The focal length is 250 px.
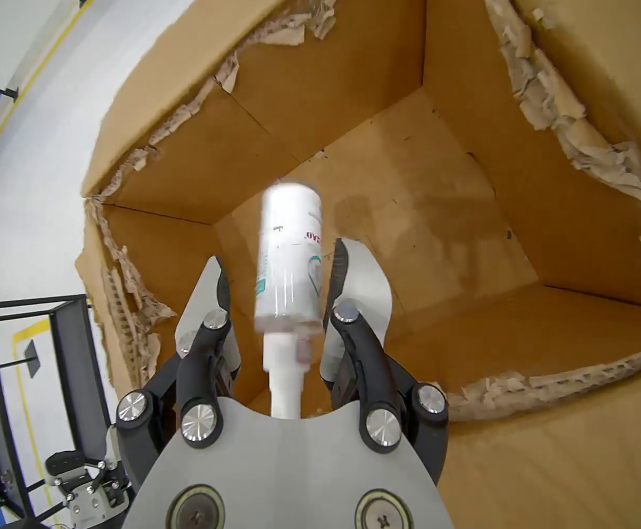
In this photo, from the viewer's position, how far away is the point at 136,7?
51.96 inches

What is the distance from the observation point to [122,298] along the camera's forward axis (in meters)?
0.180

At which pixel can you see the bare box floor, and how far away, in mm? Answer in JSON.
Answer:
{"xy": [452, 192], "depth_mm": 243}

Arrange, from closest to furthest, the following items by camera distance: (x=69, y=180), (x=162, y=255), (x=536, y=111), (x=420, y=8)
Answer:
(x=536, y=111) < (x=420, y=8) < (x=162, y=255) < (x=69, y=180)

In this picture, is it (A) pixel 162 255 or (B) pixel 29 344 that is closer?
(A) pixel 162 255

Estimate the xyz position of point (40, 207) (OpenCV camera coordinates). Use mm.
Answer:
(-2277, -452, 1736)

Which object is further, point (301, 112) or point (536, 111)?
point (301, 112)

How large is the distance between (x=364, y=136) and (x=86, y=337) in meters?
1.360

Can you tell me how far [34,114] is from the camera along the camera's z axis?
1.778 metres

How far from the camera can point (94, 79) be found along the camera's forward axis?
146.5cm

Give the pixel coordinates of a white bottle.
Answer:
[289,255]

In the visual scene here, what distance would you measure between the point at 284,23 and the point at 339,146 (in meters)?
0.146

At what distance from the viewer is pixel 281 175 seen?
289mm

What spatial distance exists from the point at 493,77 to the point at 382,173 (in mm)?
134

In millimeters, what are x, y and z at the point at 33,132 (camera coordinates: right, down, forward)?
(-2504, -1153, 1779)

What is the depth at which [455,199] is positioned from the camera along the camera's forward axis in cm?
24.2

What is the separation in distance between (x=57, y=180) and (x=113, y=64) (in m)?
0.962

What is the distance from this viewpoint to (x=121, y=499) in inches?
11.97

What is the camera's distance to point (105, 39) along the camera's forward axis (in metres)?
1.425
